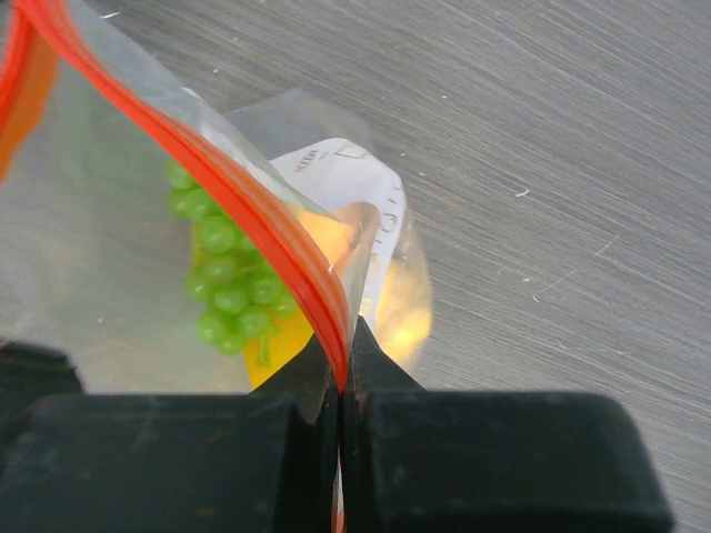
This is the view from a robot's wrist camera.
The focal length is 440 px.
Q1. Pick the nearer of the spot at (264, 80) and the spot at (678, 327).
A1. The spot at (264, 80).

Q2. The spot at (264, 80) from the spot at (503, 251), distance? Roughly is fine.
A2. Approximately 233 mm.

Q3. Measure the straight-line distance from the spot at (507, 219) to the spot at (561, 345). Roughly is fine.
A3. Approximately 122 mm.

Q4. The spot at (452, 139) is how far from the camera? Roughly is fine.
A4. Approximately 350 mm.

